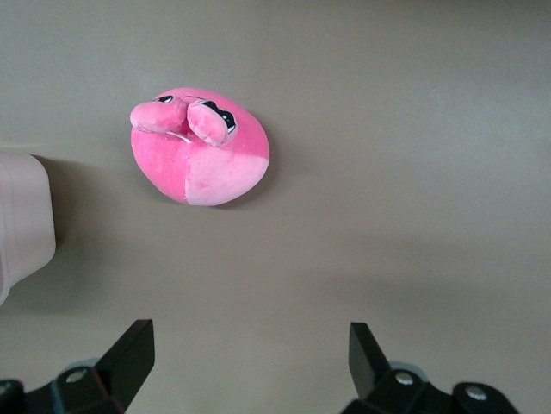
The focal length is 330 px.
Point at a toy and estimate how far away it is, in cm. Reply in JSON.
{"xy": [199, 145], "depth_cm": 40.1}
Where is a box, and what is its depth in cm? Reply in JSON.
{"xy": [27, 216], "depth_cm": 47.5}
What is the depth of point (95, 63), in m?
0.516
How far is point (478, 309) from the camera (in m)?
0.571
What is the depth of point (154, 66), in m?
0.515
